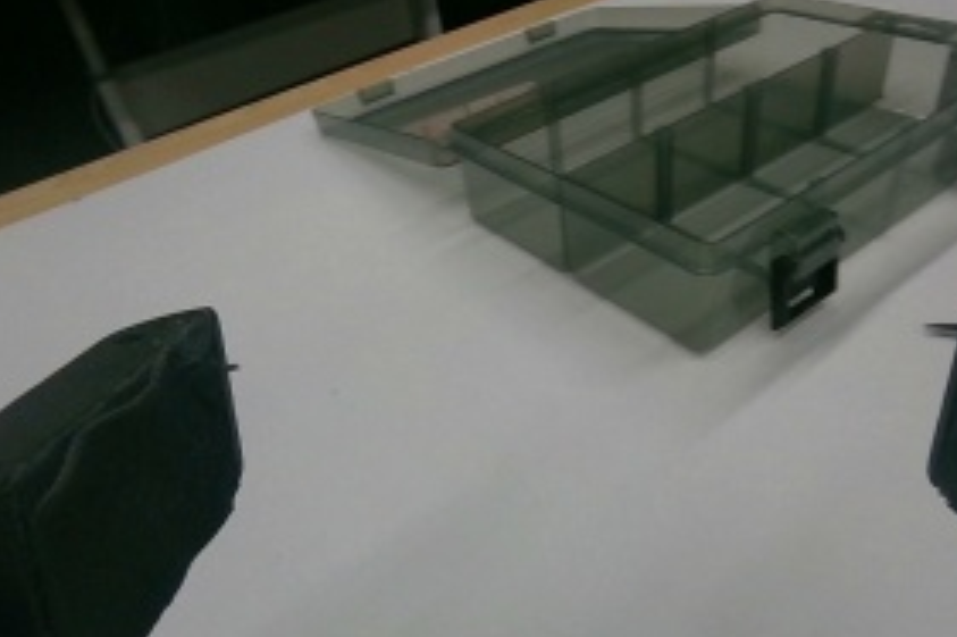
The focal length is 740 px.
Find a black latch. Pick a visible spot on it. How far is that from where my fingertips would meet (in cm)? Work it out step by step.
Where the fingertips would meet: at (564, 339), depth ≈ 10.8 cm
Black latch: at (805, 270), depth ≈ 22.0 cm
Forward = object depth − fingertip depth = 22.0 − 10.8 = 11.2 cm
Right of the fingertips ≈ 7.7 cm
Down from the fingertips ≈ -2.6 cm
Straight-line distance = √(forward² + right² + down²) = √(11.2² + 7.7² + (-2.6)²) = 13.8 cm
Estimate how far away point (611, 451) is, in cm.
20.5
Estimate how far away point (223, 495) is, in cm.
8.3
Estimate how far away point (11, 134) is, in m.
1.391
